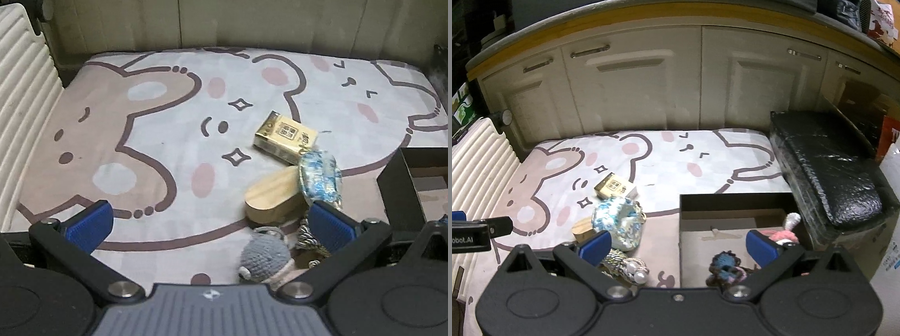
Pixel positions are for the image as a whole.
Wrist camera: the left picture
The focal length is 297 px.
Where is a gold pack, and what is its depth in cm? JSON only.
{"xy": [287, 136], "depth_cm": 38.4}
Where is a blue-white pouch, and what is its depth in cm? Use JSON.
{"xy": [320, 176], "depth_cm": 29.7}
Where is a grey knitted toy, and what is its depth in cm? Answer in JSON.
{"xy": [263, 253], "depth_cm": 26.2}
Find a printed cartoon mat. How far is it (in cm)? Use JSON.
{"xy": [171, 98], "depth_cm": 47.2}
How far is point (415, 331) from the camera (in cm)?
3.8
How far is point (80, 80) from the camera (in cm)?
51.9
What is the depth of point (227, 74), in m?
0.51
